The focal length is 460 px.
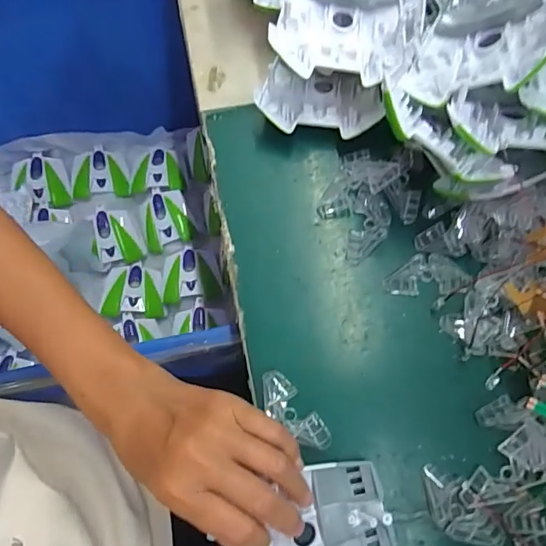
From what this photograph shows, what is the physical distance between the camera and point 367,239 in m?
0.358

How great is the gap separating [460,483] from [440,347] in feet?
0.312

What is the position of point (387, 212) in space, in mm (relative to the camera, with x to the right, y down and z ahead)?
(92, -47, 361)

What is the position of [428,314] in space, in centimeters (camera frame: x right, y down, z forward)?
(11.9, 3.2, 33.7)

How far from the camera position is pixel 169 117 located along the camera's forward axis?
80.1cm

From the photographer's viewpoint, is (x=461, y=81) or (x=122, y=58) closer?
(x=461, y=81)

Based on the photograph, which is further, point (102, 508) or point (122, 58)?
point (122, 58)

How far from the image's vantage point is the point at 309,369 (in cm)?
33.0

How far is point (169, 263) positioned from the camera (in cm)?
77.2

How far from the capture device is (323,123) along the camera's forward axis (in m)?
0.378

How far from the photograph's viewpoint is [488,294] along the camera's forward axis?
0.323m

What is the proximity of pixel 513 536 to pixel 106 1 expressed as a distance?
0.706m

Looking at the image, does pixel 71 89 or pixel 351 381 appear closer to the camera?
pixel 351 381

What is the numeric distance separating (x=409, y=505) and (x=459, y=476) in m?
0.040

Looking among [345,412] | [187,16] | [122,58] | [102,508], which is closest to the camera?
[345,412]

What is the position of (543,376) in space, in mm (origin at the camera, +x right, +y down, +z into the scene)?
(180, 69, 287)

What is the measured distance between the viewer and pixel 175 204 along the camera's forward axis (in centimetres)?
78.2

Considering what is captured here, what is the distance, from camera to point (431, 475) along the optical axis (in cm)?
29.7

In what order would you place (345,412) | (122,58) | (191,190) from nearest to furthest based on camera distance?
(345,412), (122,58), (191,190)

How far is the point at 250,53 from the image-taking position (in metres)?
0.414

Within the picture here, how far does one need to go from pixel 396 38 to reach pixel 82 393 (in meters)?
0.332

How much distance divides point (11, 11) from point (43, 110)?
0.162 metres

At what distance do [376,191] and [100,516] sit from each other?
0.336m
